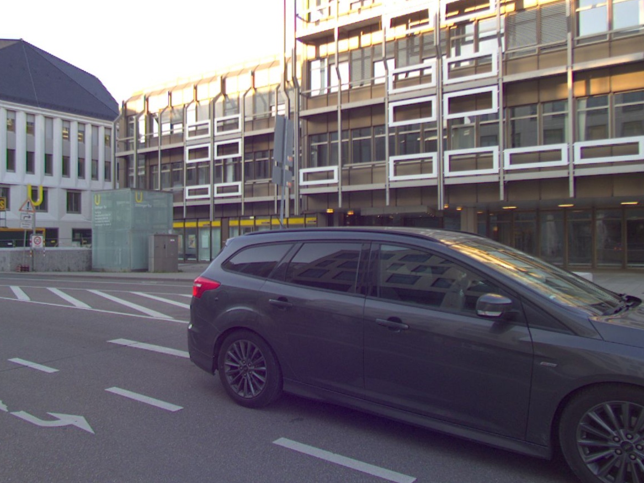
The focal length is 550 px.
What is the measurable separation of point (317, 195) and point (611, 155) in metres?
13.0

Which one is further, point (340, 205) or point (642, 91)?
point (340, 205)

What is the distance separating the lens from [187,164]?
119 ft

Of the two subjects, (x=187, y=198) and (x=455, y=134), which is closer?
(x=455, y=134)

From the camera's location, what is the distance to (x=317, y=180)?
29.5m

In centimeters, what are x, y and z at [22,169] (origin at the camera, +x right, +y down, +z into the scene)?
(-2550, -599, 4387)

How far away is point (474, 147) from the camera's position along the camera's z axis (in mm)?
29033

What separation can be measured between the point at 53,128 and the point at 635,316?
51.2 meters

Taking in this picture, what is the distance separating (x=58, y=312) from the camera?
979cm

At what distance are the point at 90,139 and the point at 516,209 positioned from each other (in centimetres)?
3765

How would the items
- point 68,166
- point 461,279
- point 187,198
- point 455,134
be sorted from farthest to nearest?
point 68,166
point 187,198
point 455,134
point 461,279

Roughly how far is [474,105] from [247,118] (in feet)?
46.3

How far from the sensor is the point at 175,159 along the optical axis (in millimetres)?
38322

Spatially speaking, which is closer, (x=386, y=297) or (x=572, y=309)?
(x=572, y=309)

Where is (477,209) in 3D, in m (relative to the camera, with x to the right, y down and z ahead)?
(7.67, -1.59, 29.03)

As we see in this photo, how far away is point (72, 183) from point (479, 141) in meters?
37.1

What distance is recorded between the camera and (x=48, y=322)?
343 inches

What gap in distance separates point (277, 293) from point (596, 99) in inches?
931

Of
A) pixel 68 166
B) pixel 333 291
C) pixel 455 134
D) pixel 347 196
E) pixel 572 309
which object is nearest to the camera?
pixel 572 309

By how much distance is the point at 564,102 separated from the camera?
80.8 feet

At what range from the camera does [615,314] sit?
132 inches

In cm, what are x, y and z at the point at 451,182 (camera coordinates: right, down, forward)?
(556, -250, 2509)

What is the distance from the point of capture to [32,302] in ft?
39.0
